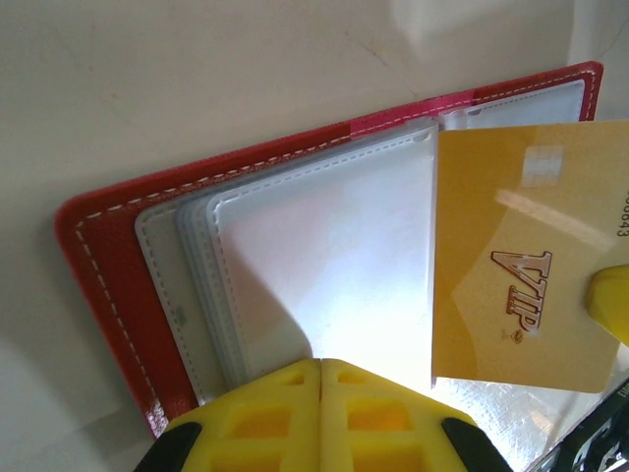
- If the end effector wanted to touch the yellow credit card at <522, 284>, how should it shift along each of its own axes (centimeters)?
= 5.5 right, 1.4 up, 2.0 forward
